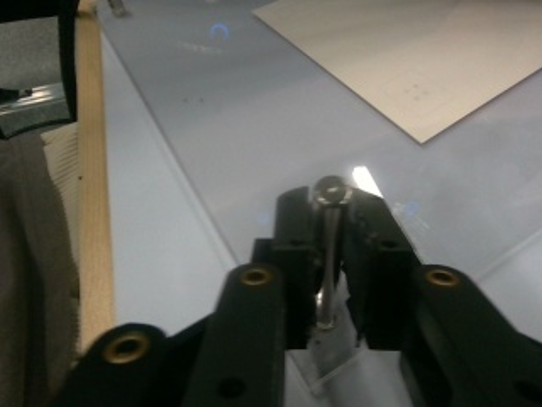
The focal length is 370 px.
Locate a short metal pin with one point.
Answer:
[327, 255]

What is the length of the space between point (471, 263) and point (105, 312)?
12.8 cm

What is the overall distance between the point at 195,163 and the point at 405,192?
89 millimetres

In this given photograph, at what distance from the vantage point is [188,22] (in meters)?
0.228

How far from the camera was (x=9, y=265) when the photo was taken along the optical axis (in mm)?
223

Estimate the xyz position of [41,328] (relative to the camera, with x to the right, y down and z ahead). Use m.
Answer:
(-0.132, 0.072, 0.219)

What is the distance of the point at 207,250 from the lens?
13.9 cm

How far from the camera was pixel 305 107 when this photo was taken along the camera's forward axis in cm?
17.9

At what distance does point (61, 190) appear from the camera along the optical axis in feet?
0.854

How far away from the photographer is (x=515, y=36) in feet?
0.648

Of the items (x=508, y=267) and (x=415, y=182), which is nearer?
(x=508, y=267)

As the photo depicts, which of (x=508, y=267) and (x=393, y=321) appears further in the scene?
(x=508, y=267)

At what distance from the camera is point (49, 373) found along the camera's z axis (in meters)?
0.209

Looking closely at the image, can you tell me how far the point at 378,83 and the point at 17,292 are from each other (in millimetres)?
230

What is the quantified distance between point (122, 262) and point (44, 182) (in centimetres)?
16.0

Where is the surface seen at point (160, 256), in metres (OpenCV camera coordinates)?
(-0.041, 0.020, 0.140)

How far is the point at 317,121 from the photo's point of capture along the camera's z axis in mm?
173

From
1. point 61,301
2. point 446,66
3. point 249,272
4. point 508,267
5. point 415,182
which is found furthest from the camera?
point 61,301
